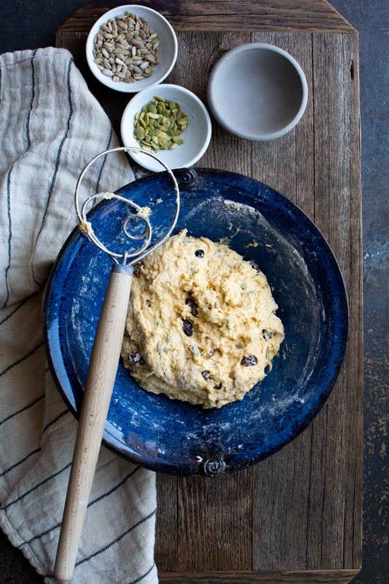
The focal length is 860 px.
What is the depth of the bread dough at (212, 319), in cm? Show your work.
Opposite edges: (202, 237), (202, 407)
Real size ≈ 14.9 cm
Size in pixels = 407 - 237 = 170 px
Distance = focal length × real size / size in pixels = 860 × 14.9 / 170 = 75.4 cm
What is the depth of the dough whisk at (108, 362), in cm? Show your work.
Opposite edges: (98, 154), (73, 572)
Real size ≈ 31.7 cm
Size in pixels = √((98 - 73)² + (572 - 154)²) = 419 px
Distance = focal length × real size / size in pixels = 860 × 31.7 / 419 = 65.1 cm
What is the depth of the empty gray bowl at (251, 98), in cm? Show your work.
Opposite edges: (207, 92), (308, 92)
Real size ≈ 9.5 cm
Size in pixels = 308 - 207 = 101 px
Distance = focal length × real size / size in pixels = 860 × 9.5 / 101 = 80.9 cm
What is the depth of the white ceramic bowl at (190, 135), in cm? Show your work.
Opposite edges: (120, 128), (211, 128)
Real size ≈ 8.6 cm
Size in pixels = 211 - 120 = 91 px
Distance = focal length × real size / size in pixels = 860 × 8.6 / 91 = 81.3 cm
